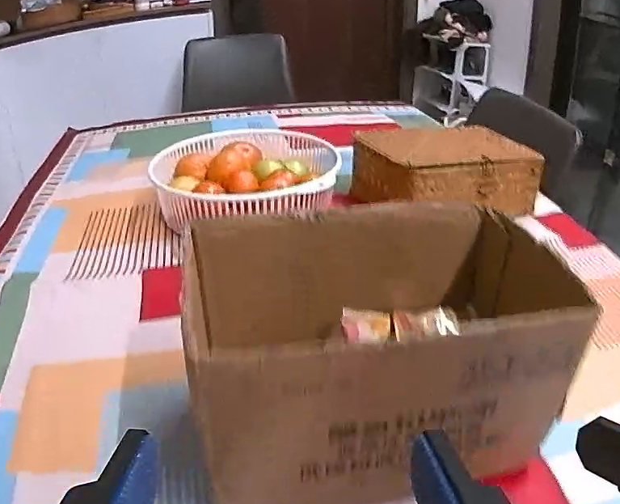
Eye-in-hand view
**Estimate how far from the lens the closed wicker box located at (448, 167) is. Give it in m.**
Seen from the camera, the closed wicker box located at (448, 167) lies at a depth of 0.600 m.

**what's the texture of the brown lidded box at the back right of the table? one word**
woven

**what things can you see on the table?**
a cardboard box, a fruit basket and a wicker box

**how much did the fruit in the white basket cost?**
can't tell from the photo

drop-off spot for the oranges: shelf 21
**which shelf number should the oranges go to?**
shelf 21

